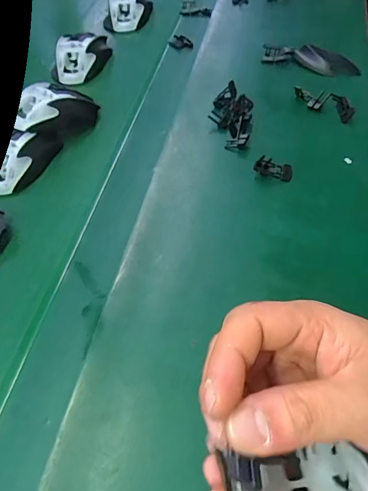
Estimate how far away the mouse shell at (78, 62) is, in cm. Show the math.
Endpoints: (54, 53), (112, 53)
Real size ≈ 8.5 cm
Size in pixels = 112 − 54 = 58 px
Focal length ≈ 380 px
Distance from the camera = focal length × real size / size in pixels = 380 × 8.5 / 58 = 55.7 cm
